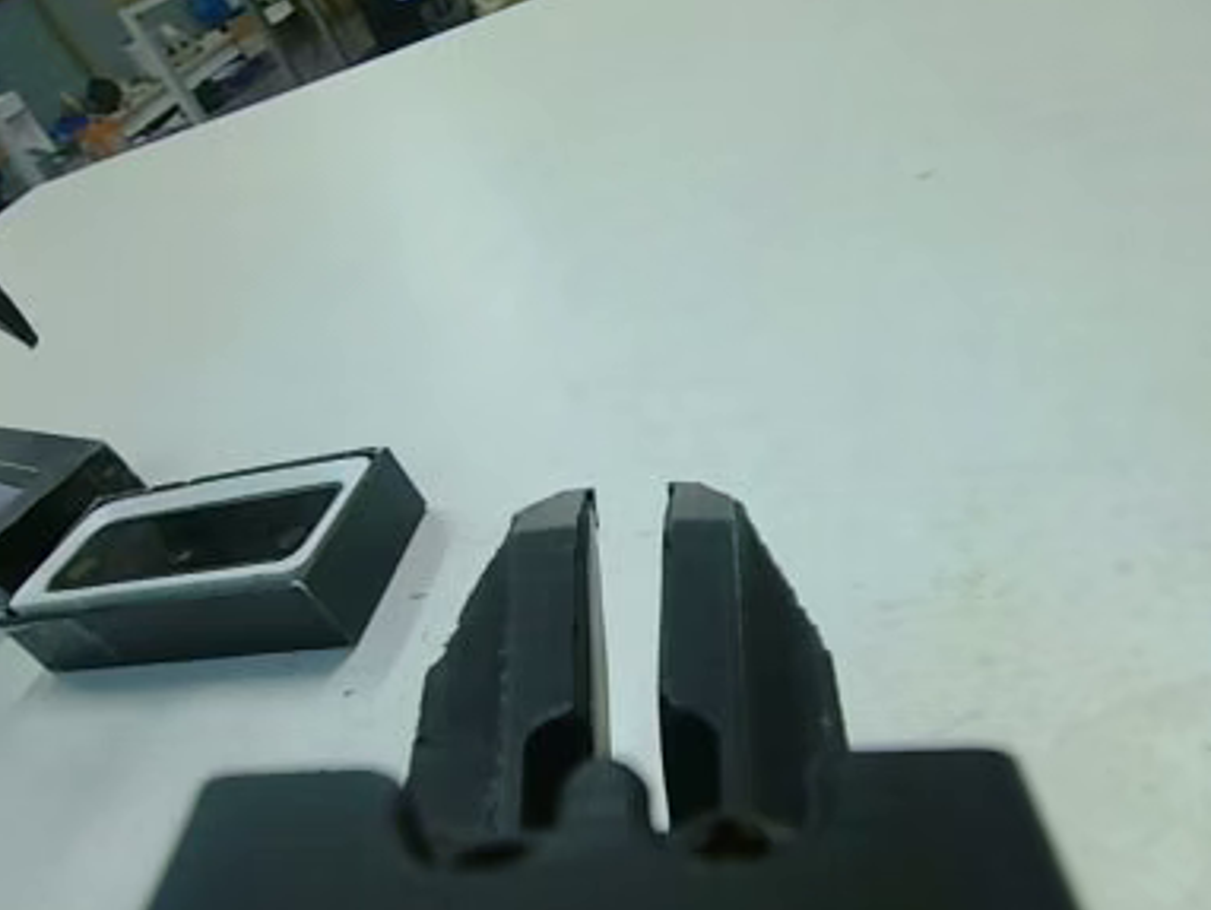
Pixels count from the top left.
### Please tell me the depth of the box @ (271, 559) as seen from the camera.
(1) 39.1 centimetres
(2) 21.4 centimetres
(2) 21.4 centimetres

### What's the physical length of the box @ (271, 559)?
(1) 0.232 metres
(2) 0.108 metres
(2) 0.108 metres

